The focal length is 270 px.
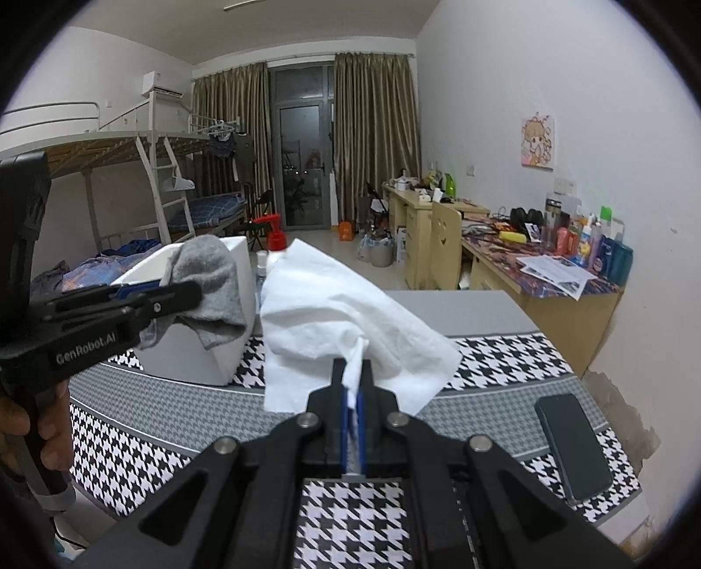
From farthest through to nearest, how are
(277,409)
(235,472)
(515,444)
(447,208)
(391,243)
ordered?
(391,243)
(447,208)
(515,444)
(277,409)
(235,472)

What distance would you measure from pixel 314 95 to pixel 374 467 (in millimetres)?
4301

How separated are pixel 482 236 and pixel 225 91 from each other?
4.101m

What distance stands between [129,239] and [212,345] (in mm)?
2953

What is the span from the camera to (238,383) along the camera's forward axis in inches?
13.49

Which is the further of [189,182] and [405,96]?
[405,96]

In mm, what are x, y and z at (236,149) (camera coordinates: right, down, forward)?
(-1472, -1908, 2847)

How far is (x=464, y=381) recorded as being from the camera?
339 millimetres

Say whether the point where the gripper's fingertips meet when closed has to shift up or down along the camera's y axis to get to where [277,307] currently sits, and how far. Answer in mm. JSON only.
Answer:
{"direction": "up", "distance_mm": 32}

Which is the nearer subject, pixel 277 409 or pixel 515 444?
pixel 277 409

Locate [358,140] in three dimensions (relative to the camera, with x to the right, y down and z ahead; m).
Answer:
(0.095, -2.186, 3.261)

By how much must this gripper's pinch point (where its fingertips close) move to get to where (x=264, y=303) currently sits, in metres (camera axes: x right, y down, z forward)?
(-0.046, -0.034, 0.005)

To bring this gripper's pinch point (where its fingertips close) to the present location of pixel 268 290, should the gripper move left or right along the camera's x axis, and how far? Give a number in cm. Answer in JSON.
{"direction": "left", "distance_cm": 4.5}

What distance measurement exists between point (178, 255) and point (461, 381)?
361 millimetres

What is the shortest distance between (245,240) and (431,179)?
2701mm

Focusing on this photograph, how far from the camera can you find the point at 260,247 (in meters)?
3.319

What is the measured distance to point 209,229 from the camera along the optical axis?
2676 mm

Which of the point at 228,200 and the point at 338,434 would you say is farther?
the point at 228,200

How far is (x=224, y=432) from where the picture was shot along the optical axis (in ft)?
0.878

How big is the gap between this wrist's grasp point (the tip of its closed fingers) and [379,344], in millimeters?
21

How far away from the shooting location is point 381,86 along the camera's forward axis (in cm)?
286.4

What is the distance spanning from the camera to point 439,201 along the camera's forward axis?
1804mm

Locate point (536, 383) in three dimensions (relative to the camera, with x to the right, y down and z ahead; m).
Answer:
(0.276, 0.127, 0.316)

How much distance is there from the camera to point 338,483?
0.722 ft

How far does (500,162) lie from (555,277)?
4.092 feet

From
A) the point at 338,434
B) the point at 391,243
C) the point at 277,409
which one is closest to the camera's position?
the point at 338,434

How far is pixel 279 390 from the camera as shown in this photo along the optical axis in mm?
132
